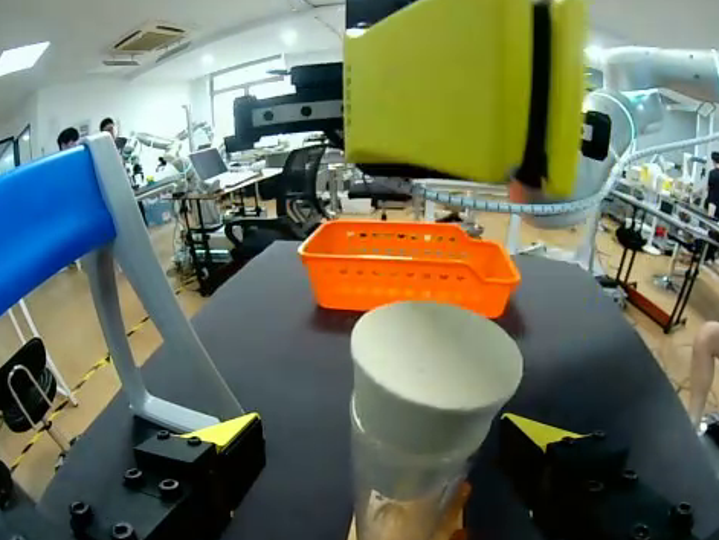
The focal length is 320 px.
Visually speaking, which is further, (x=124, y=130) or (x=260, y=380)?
(x=124, y=130)

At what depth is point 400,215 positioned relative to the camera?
3.420 metres

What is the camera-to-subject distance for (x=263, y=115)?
114 mm

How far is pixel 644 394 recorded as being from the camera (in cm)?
25.0

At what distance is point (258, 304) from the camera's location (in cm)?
47.8

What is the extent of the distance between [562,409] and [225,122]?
21.059ft

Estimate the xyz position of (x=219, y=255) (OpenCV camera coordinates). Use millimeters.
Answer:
(-1126, -133, 2433)

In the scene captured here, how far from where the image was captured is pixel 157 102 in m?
4.168

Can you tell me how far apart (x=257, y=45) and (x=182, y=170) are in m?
2.911

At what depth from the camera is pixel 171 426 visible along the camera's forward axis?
0.822 ft

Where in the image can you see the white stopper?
(435,362)

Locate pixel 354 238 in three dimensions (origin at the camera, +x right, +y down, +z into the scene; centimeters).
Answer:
(-0.8, -5.3, 54.3)

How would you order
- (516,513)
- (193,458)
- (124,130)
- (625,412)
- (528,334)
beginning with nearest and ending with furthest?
(193,458) → (516,513) → (625,412) → (528,334) → (124,130)

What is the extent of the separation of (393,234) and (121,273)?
323.4 centimetres

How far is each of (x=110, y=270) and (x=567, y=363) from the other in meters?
0.477

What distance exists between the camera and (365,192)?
2496mm

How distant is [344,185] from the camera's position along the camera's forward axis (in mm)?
3620

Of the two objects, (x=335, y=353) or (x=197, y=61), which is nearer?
(x=335, y=353)
